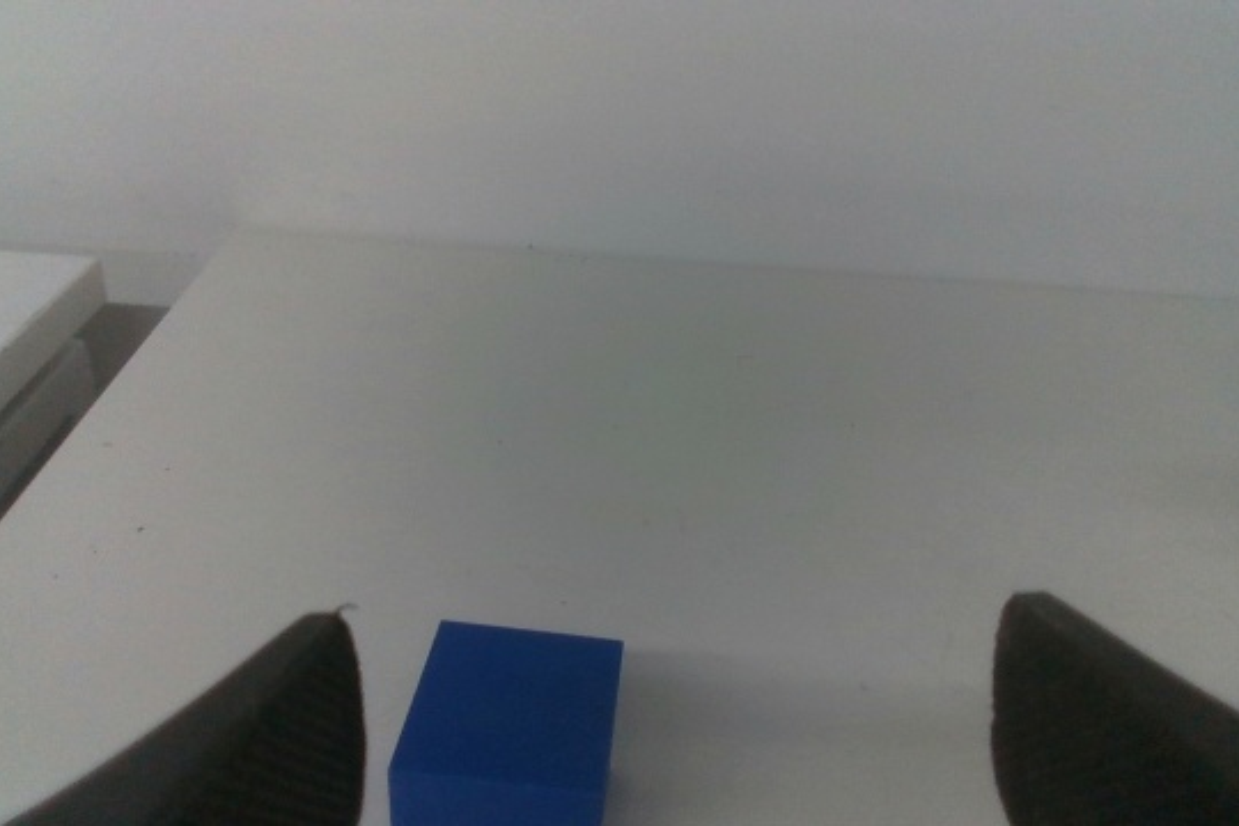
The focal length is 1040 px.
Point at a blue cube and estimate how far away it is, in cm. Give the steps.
Position in the image: (510, 723)
Edge pixels: (404, 720), (611, 744)
Apparent size = √((611 - 404)² + (744 - 720)²) = 208 px
Physical size ≈ 5.1 cm
Depth = focal length × physical size / apparent size = 1040 × 5.1 / 208 = 25.5 cm
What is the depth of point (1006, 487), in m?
0.447
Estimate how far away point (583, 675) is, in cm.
27.1
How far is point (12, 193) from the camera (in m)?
0.612
